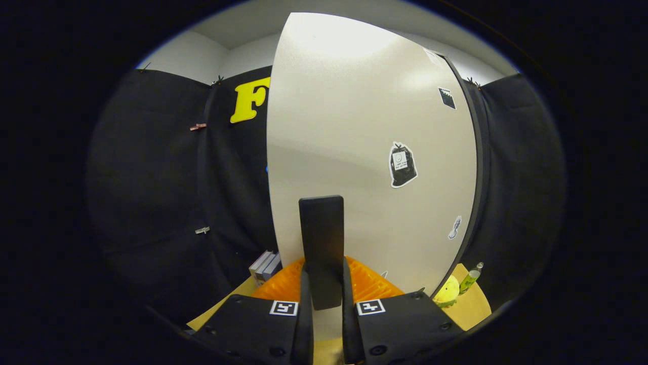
For this image, is the white cabinet door at pixel x=364, y=126 less than 10 cm away from the camera? Write 1 for yes and 0 for no.
0
Pixel x=224, y=209 is how far from the camera?
around 78.6 cm
So how far away from us is the flat black upright handle at pixel x=321, y=239 in this picture?
around 11.8 cm
Is pixel x=227, y=153 nearer to the point the photo was taken from than pixel x=363, y=166? Write 1 for yes and 0 for no.
0
Is pixel x=356, y=170 nearer than 6.8 cm to the camera or not? Write 1 for yes and 0 for no.
0
What's the as-the-crow-flies distance from pixel x=224, y=209 to the flat black upright handle at pixel x=321, y=239?
around 87.9 cm
In this picture, how far from the camera is pixel x=376, y=134?
around 14.4 cm
Find the distance between pixel x=209, y=290 and the camera.
around 64.7 cm
